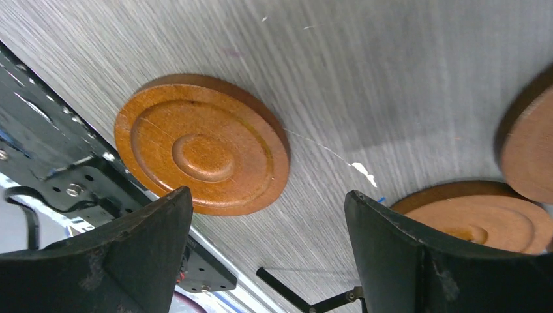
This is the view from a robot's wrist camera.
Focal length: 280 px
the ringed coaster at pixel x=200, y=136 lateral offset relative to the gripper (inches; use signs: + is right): -1.6
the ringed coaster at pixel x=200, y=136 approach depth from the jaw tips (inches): 1.5
